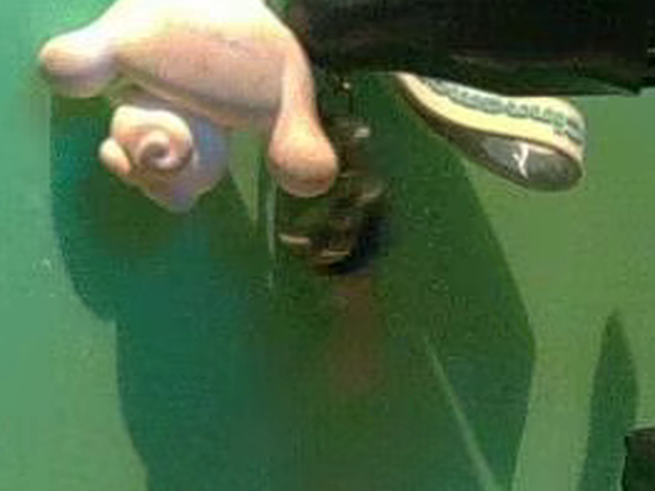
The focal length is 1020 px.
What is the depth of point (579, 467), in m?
0.266
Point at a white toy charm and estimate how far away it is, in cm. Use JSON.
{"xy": [195, 63], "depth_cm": 16.0}
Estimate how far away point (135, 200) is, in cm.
19.8
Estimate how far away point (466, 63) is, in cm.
14.9
